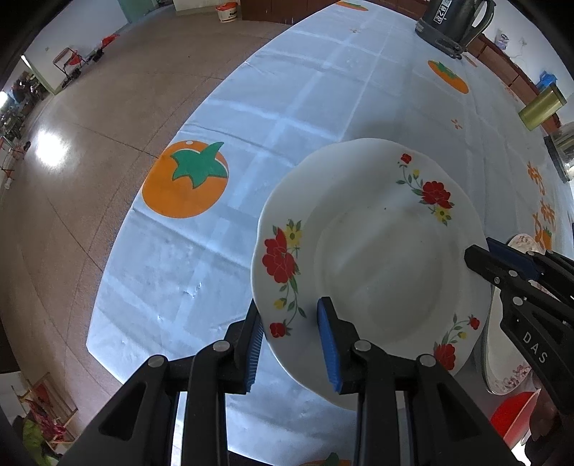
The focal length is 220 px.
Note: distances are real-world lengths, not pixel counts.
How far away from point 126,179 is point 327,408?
1508mm

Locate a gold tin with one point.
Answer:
[542, 108]

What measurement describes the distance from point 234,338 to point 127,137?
1.762 meters

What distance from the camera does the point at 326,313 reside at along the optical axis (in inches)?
3.98

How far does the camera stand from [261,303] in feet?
0.351

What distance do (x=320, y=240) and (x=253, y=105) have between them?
6.27 inches

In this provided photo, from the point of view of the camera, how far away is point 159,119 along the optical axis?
114.7 cm

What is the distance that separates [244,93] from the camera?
0.194 m

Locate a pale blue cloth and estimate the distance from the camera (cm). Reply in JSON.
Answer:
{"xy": [287, 108], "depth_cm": 18.9}

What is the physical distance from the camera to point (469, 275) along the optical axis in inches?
5.01

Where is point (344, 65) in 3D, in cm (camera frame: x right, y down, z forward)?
(7.2, -23.6, 20.7)

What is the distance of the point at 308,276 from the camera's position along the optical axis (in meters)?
0.130

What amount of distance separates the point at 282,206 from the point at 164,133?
1466 mm

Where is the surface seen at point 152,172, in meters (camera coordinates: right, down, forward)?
(-0.134, -0.072, 0.176)

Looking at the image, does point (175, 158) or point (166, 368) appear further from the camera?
point (175, 158)

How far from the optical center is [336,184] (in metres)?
0.134

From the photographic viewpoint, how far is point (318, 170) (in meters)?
0.127

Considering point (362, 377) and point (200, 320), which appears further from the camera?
point (200, 320)
